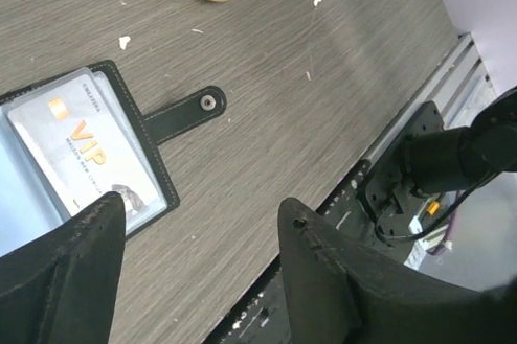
**Which image half, left or right, should the arm drop a lid in so it shares a side with the white VIP credit card at (64, 121)?**
left

**Using clock directions with 12 straight ahead, is the white VIP credit card at (64, 121) nearer 3 o'clock or 9 o'clock for someone behind the camera facing the same way?**
9 o'clock

